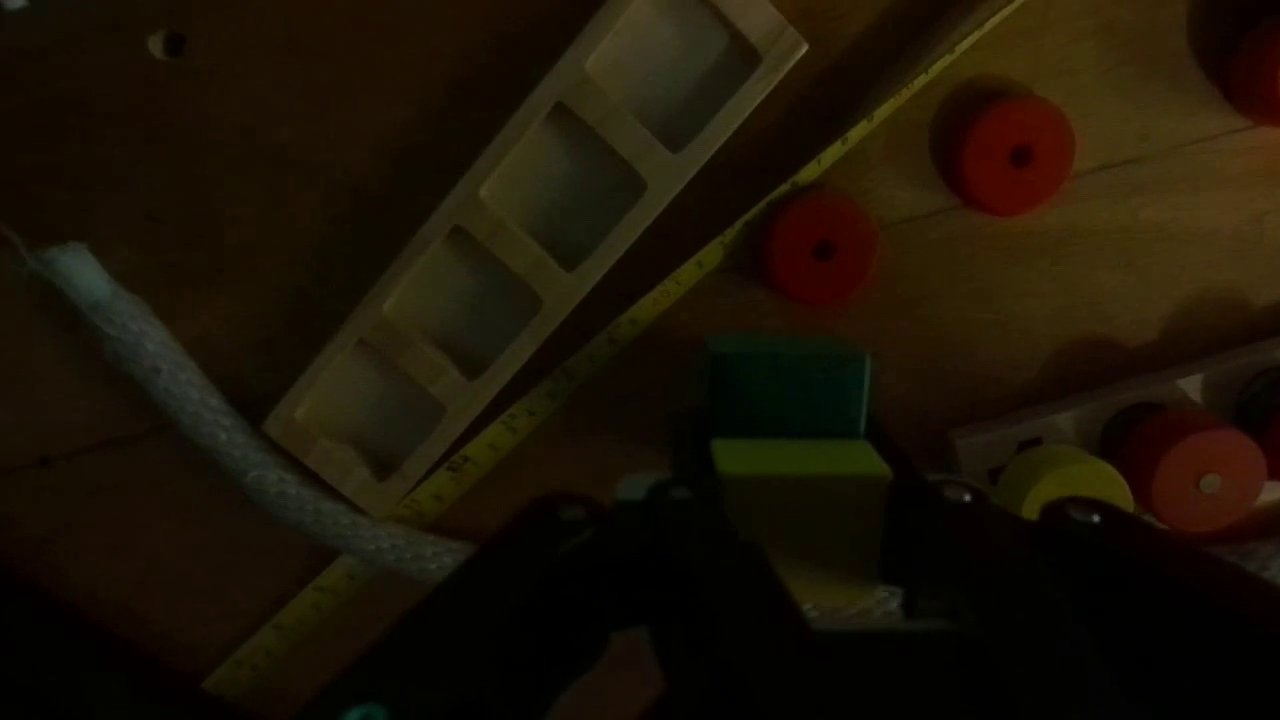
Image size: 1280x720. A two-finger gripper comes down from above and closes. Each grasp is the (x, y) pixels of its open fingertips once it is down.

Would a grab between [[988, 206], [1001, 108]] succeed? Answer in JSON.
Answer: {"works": false, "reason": "too_narrow"}

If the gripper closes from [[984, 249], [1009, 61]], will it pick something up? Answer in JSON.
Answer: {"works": true}

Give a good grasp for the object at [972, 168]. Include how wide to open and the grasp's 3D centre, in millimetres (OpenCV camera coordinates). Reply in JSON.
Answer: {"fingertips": [[996, 247], [1015, 63]], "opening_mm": 57, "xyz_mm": [117, -67, 237]}

